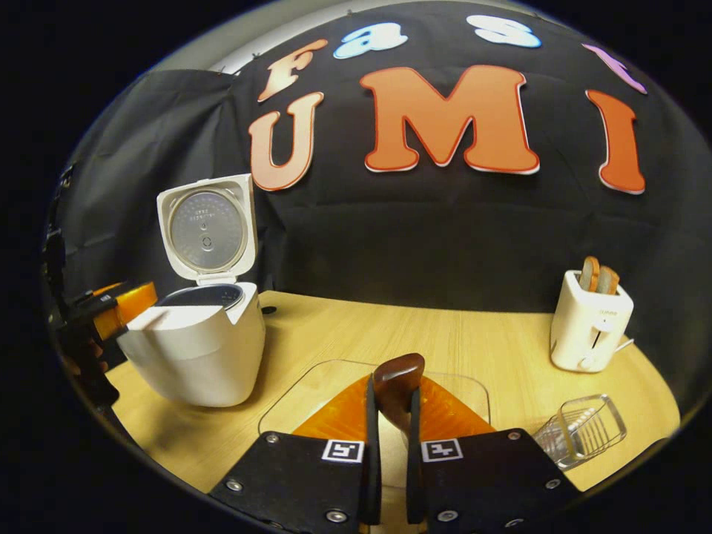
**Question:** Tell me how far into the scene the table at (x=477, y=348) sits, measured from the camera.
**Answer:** 39.0 cm.

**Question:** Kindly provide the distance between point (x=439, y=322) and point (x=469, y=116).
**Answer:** 50.8 cm.

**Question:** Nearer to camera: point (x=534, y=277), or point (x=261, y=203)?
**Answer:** Point (x=534, y=277).

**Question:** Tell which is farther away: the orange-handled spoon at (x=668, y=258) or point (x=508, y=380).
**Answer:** Not in the image.

